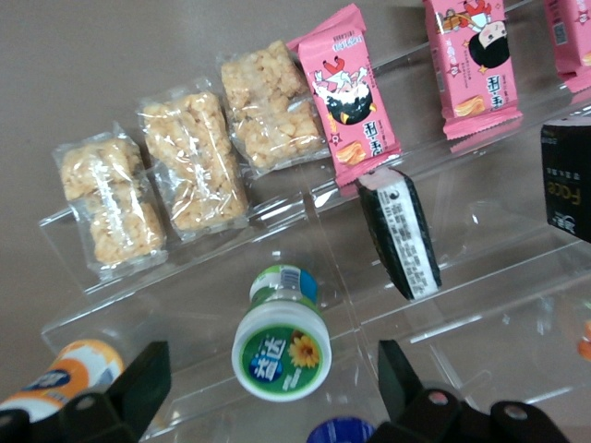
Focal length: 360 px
Depth to the spot at <228, 66>, please.
29.6 cm
How far away from the viewer does the green gum at <282, 343> sit?
19.1 cm
Find the depth of the spot at <488, 109>.
26.6 cm
Between the spot at <283, 339> and the spot at <13, 247>, how much farther out is the latter?
16.3 cm
